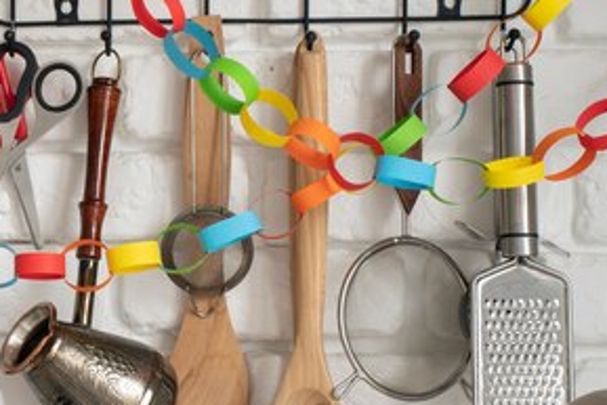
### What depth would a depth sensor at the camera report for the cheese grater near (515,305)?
133 cm

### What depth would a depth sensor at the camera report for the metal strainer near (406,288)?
137 cm

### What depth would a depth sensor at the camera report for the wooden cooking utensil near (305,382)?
136 cm

